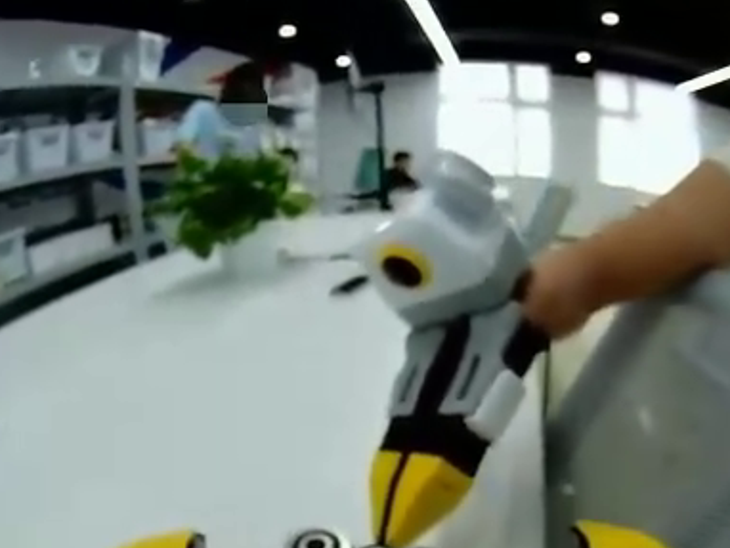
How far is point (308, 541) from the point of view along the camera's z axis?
20.3cm

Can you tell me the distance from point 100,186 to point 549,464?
3.120m

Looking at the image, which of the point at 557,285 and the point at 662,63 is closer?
the point at 557,285

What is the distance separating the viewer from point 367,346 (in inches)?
20.42

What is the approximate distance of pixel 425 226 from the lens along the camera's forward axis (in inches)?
7.56

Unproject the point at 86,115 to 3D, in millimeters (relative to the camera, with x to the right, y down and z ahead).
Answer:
(-1894, -1193, 2189)

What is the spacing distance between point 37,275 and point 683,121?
261.65 inches

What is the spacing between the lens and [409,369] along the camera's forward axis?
228 millimetres

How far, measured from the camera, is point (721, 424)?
0.505ft

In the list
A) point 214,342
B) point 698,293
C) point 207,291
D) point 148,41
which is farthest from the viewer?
point 148,41

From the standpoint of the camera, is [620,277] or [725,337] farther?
[620,277]

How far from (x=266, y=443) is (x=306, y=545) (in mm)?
140

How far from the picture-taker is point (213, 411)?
384 millimetres

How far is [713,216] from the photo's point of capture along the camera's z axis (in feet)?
0.668

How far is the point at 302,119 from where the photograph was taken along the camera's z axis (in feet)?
14.656

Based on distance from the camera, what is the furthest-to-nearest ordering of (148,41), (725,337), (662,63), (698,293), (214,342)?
(662,63), (148,41), (214,342), (698,293), (725,337)

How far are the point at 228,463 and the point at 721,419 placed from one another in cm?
36.7

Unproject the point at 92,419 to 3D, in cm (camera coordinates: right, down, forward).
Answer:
(-31.4, 14.9, 36.7)

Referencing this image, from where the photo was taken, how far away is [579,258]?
0.245m

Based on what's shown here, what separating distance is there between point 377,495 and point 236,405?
0.862 ft

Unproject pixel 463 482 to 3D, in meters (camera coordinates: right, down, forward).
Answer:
(0.044, 0.092, 0.160)

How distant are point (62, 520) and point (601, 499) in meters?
0.435

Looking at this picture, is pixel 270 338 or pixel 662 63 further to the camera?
pixel 662 63
